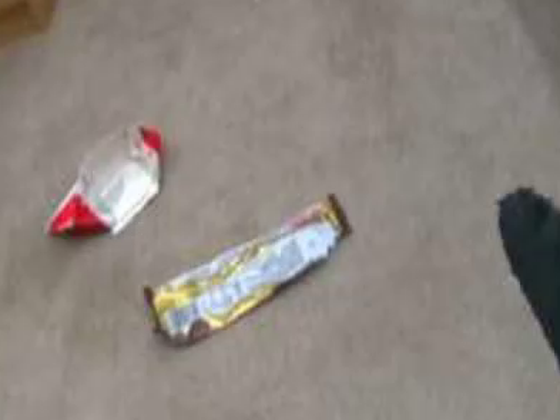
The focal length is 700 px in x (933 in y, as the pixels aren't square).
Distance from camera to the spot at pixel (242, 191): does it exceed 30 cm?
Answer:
yes
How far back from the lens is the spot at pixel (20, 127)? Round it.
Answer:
roughly 101 cm
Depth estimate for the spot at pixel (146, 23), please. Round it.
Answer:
roughly 110 cm
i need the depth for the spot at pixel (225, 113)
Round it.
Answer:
roughly 88 cm
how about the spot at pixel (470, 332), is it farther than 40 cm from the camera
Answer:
yes
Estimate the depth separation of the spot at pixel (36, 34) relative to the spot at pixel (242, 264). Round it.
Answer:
roughly 50 cm
